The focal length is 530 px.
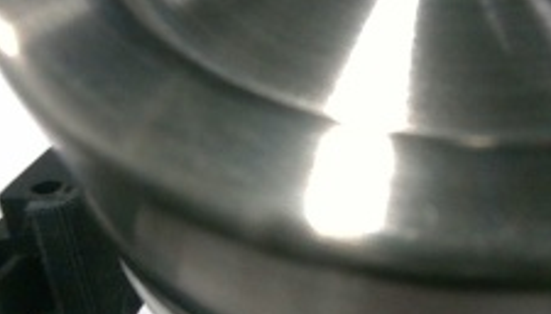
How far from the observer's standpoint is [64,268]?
81 millimetres

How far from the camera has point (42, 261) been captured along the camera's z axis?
3.23 inches

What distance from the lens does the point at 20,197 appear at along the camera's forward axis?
0.081 meters

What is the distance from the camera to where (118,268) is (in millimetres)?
88

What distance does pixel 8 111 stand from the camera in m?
0.214

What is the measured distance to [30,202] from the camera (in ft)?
0.262
